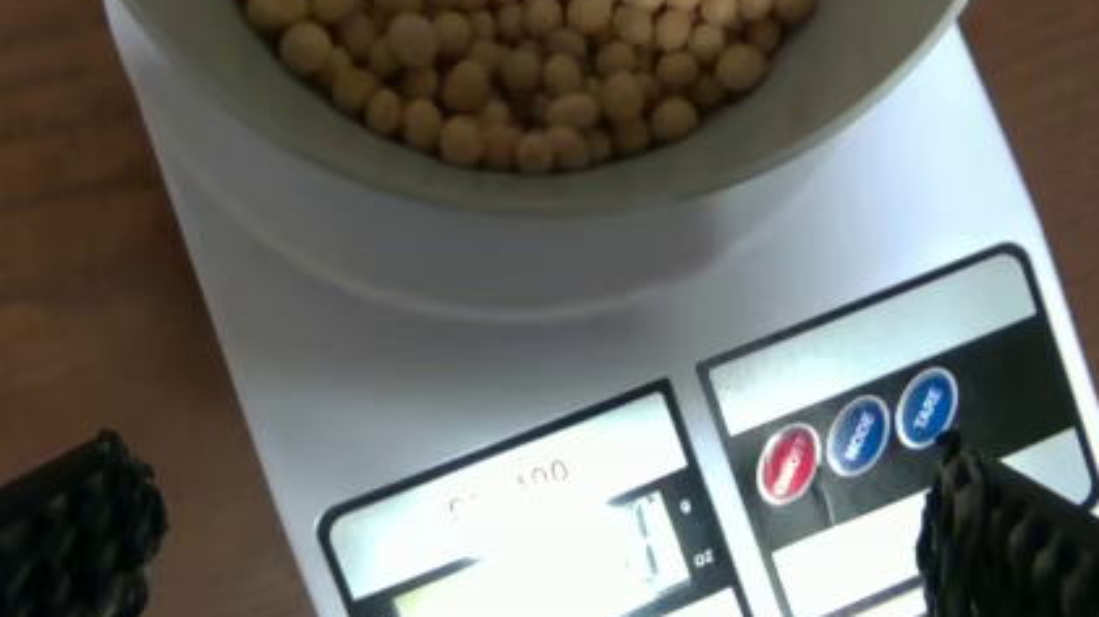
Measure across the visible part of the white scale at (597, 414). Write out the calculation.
True size ~ 16.1 cm
Edge pixels: (218, 330), (1074, 330)
Size in the image = 1074 - 218 = 856 px
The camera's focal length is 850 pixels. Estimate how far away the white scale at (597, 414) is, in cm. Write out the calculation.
Distance from the camera = focal length * true size / size in the image = 850 * 16.1 / 856 = 16.0 cm
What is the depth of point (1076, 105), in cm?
18.9
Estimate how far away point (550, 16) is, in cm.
13.3
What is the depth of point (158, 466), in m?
0.169
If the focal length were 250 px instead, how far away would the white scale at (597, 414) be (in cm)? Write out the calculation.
Distance from the camera = focal length * true size / size in the image = 250 * 16.1 / 856 = 4.7 cm
